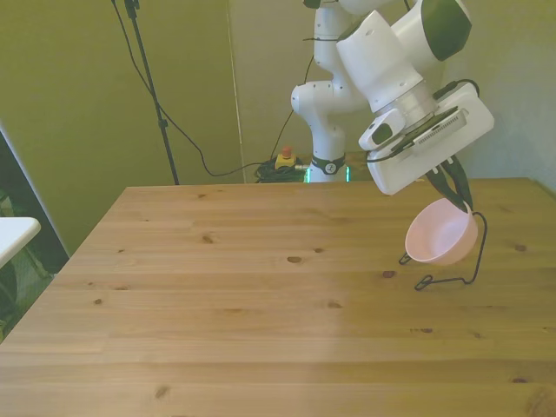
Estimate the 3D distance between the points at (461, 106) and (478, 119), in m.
0.03
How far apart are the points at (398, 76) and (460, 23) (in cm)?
12.5
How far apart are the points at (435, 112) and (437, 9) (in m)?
0.15
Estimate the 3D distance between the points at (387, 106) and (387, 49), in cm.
7.8
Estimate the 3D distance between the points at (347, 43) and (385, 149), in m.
0.17
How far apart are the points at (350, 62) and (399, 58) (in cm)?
6.9
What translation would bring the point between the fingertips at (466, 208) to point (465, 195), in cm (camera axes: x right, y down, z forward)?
-1.1, -1.9, -1.4
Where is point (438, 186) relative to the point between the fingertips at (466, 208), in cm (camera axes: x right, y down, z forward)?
-5.0, -3.5, -0.5
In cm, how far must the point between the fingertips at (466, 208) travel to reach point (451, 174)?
6.7
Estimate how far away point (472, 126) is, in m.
0.53
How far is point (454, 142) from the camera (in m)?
0.53
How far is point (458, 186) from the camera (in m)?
0.55
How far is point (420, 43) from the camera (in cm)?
52.9
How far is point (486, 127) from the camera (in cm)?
52.5
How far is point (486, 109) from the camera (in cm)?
52.0
